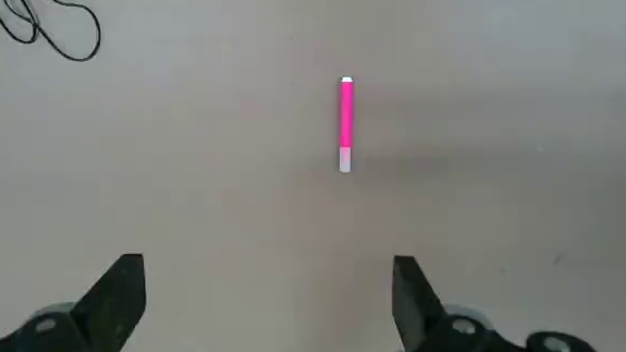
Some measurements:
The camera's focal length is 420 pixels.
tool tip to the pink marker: 441mm
